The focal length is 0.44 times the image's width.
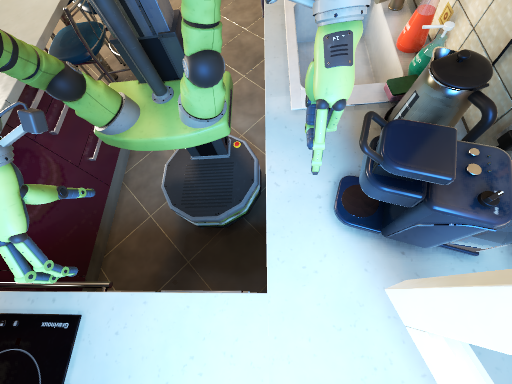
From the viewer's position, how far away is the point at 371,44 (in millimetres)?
1033

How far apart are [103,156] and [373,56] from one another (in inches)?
66.41

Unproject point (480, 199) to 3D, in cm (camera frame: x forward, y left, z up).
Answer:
(37.6, -35.5, -1.2)

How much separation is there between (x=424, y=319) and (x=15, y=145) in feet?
5.154

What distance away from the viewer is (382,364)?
0.503 m

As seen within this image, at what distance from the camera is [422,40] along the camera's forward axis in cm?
77.6

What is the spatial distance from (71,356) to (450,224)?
0.882 m

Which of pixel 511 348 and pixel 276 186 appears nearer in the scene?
pixel 511 348

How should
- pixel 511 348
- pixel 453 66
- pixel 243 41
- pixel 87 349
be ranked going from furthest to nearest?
pixel 243 41 > pixel 87 349 > pixel 453 66 > pixel 511 348

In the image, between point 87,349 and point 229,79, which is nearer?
point 87,349

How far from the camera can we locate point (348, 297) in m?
0.559

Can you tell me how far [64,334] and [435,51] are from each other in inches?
44.57

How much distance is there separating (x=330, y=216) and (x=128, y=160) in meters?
1.812

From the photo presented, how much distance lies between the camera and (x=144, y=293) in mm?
621

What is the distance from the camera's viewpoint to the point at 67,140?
1.348 meters

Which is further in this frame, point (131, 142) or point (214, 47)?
point (131, 142)

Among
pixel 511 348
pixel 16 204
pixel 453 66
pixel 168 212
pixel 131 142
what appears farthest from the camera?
pixel 168 212

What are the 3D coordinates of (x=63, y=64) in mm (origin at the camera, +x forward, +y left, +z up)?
(723, 586, 388)

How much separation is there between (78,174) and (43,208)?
0.933ft

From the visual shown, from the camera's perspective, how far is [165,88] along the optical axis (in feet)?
2.980

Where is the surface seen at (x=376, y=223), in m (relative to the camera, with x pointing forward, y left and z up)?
(0.590, -0.299, -0.078)

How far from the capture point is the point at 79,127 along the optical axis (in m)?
1.432

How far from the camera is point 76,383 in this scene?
559 mm
